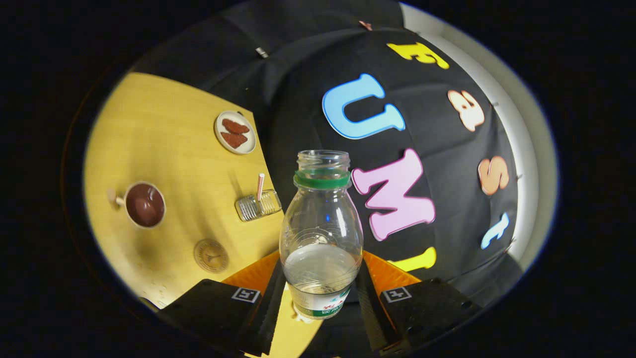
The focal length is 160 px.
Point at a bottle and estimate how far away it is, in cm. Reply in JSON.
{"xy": [321, 232], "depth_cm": 9.3}
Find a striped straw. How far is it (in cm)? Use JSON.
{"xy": [261, 175], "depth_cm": 35.9}
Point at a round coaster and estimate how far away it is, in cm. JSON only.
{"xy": [210, 254], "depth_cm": 28.1}
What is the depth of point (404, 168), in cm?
58.9
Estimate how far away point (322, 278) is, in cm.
9.3
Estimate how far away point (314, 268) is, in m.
0.093
